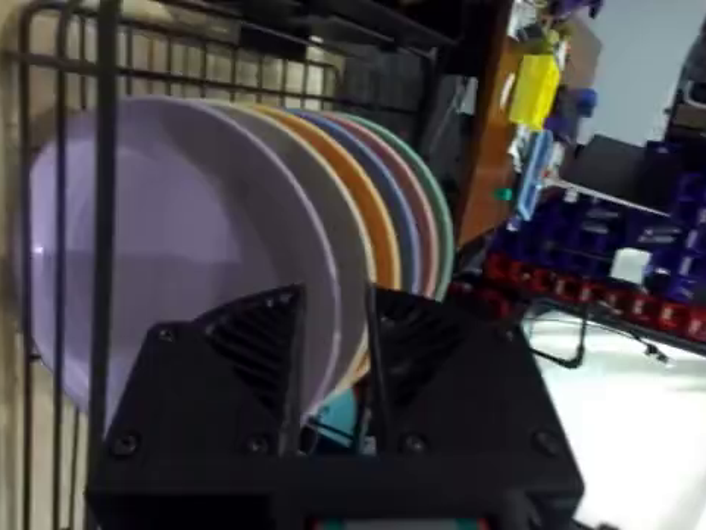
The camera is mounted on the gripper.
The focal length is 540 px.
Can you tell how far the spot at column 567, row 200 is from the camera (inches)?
186.1 inches
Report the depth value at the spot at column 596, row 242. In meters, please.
4.656 meters
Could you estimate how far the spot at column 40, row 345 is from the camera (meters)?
0.263 meters
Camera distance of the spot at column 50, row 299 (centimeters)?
25.7 centimeters
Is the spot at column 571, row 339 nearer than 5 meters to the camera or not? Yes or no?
yes
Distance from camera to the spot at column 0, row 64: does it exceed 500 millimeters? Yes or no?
no
